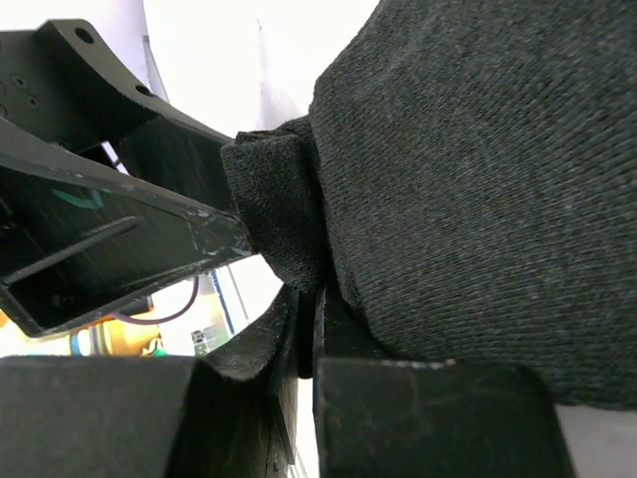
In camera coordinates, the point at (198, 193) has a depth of 17 cm.
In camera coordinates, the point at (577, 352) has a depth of 6 cm.
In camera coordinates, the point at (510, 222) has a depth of 7 cm.
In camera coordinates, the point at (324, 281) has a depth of 13 cm.
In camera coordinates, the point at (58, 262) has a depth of 13 cm.
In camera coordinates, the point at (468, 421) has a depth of 3 cm.
